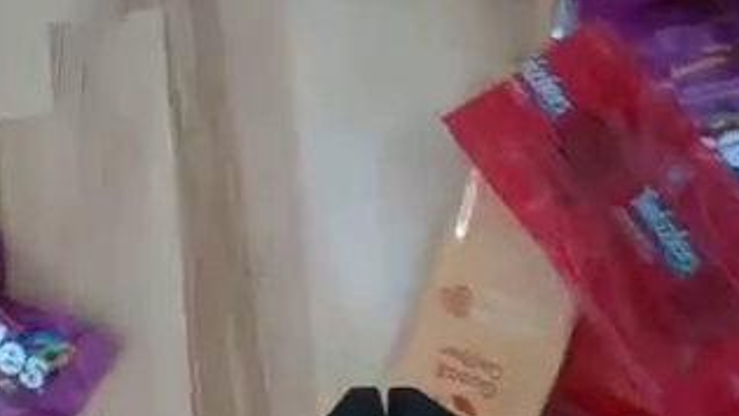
The camera sees the point at (26, 384) at a depth of 254 millimetres.
The camera is separated from the point at (557, 407) by 230 millimetres.
Seen from the camera, the point at (536, 258) lies at a depth of 233 millimetres.
The range from the camera to the point at (185, 64) is 278 millimetres.
The picture puts the point at (239, 108) at a depth of 272 millimetres.
From where the picture was taken, the point at (312, 328) is about 256 millimetres away.
